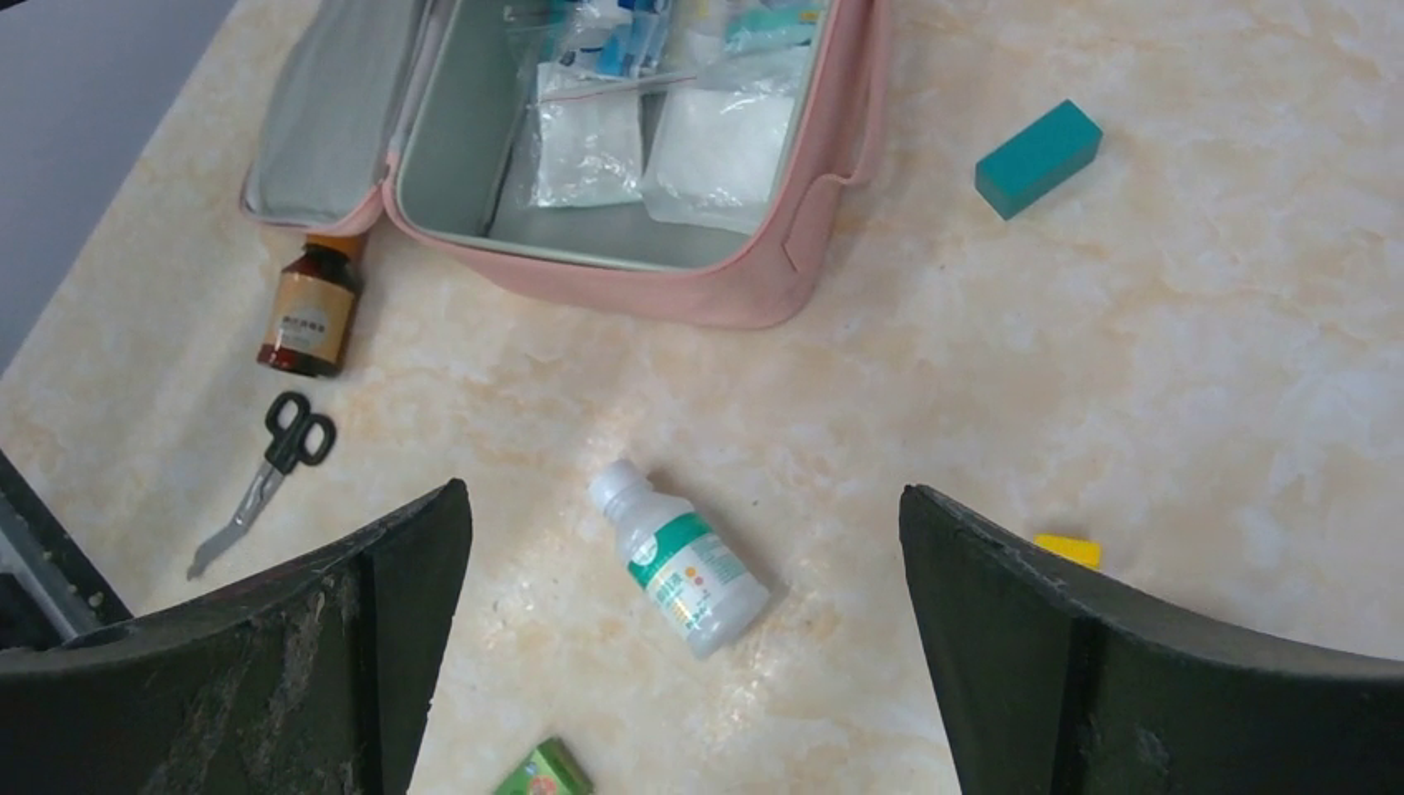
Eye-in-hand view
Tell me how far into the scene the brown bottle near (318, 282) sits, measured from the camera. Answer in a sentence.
It's about 451 mm away.
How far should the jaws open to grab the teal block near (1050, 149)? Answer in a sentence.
That'd be about 31 mm.
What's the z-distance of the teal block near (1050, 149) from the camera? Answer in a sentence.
The camera is 330 mm from the teal block near (1050, 149).
